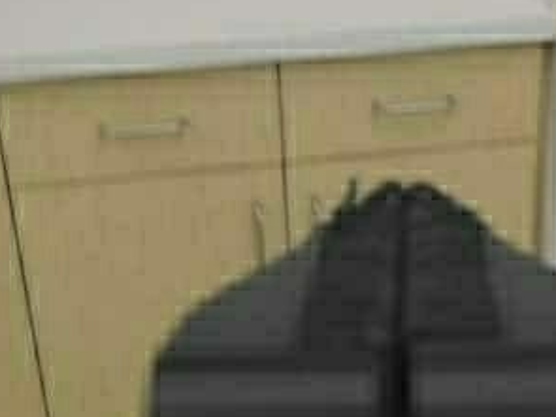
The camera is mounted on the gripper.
> Please tell me the depth of the surface at (304, 202) as seen from the camera. Roughly is fine.
Roughly 1.5 meters from the viewpoint.
> Depth of the surface at (291, 78) from the viewer? Roughly is fine.
It's about 1.5 meters away.
> Estimate how far from the lens the surface at (408, 21) is. Roughly is fine.
Approximately 1.4 meters.
> How far off is the surface at (360, 163) from whoever took this picture? Roughly is fine.
The camera is 1.5 meters from the surface at (360, 163).
> Determine whether the surface at (85, 234) is positioned at a distance of less than 0.7 meters from the camera.
no
